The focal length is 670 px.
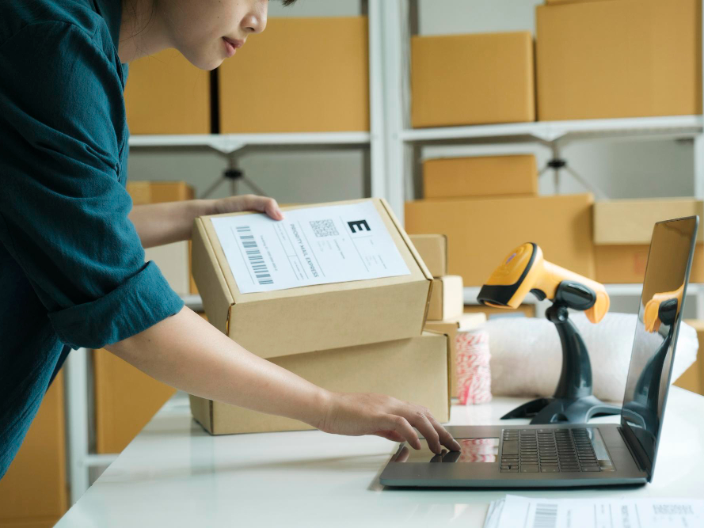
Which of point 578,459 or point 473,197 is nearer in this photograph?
point 578,459

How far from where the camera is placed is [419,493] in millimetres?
621

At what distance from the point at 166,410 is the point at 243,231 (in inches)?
14.9

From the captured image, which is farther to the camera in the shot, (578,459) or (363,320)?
(363,320)

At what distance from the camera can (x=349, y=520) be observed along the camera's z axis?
1.85 feet

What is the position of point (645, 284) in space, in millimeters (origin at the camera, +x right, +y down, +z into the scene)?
(359, 25, 824)

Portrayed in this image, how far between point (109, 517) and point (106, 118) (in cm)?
35

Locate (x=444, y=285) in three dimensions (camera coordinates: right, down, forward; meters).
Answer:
(0.15, 0.03, 1.08)

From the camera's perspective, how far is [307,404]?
0.65m

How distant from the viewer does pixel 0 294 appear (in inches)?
23.6

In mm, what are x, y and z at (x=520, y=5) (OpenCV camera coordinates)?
(607, -930, 2425)

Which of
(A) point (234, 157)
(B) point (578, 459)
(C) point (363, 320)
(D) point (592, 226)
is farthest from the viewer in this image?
(A) point (234, 157)

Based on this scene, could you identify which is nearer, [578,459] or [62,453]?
[578,459]

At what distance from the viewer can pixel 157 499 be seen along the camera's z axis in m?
0.64

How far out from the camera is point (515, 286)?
0.87 metres

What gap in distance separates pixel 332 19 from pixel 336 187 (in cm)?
70

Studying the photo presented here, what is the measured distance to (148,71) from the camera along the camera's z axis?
190 centimetres

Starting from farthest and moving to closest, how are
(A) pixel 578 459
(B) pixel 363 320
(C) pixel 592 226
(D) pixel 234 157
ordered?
(D) pixel 234 157 > (C) pixel 592 226 > (B) pixel 363 320 > (A) pixel 578 459

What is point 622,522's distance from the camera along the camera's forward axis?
0.51 m

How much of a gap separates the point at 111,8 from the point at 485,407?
0.74m

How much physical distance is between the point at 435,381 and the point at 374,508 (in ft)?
1.14

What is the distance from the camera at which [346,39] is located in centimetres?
191

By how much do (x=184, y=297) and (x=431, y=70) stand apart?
3.12ft
